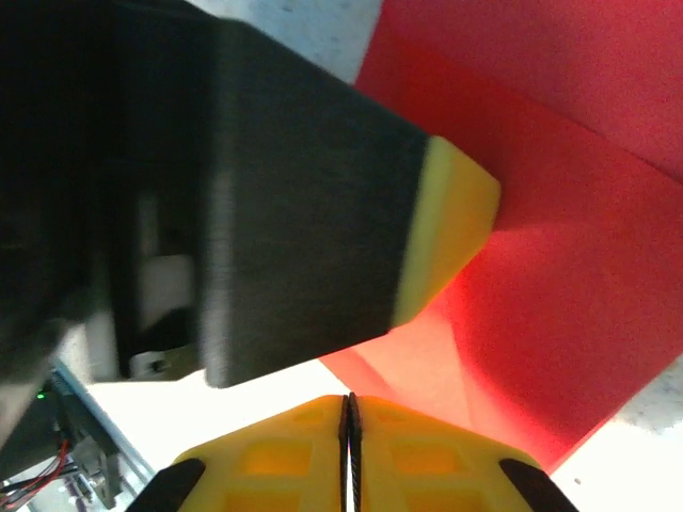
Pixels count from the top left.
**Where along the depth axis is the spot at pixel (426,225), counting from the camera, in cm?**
Around 7cm

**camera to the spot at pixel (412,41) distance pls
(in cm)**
Around 10cm

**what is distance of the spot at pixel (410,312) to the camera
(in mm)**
Around 77mm

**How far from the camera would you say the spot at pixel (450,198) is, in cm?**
Around 7cm

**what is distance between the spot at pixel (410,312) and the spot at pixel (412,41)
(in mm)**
Around 70mm

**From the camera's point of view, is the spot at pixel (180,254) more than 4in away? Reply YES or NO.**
NO

